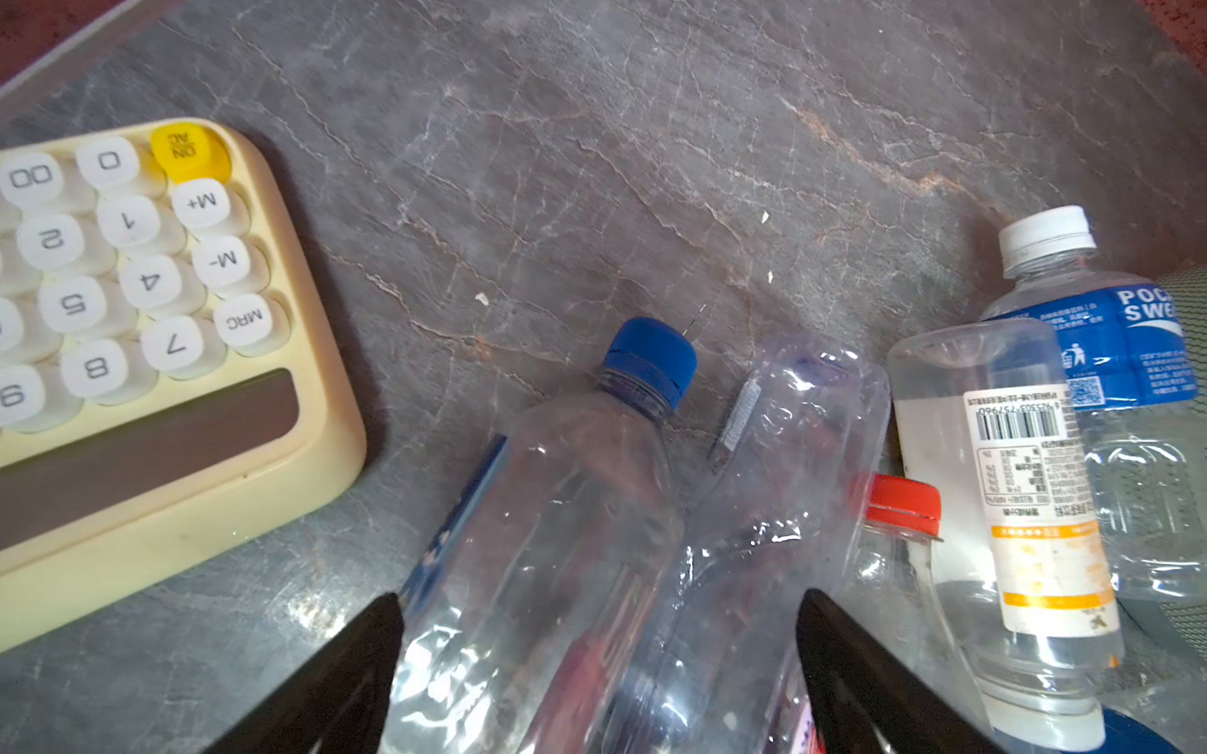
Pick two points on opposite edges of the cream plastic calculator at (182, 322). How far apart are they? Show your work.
Physical size: about 13.1 cm
Opposite edges: (182, 119), (182, 569)
Size in pixels = 569 - 119 = 450 px
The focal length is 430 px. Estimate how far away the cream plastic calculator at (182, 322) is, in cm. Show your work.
Distance from the camera = focal length * physical size / size in pixels = 430 * 13.1 / 450 = 12.5 cm
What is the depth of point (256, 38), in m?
0.169
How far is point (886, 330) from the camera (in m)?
0.219
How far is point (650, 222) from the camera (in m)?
0.197
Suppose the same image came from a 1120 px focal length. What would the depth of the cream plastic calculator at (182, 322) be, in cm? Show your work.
Distance from the camera = focal length * physical size / size in pixels = 1120 * 13.1 / 450 = 32.6 cm
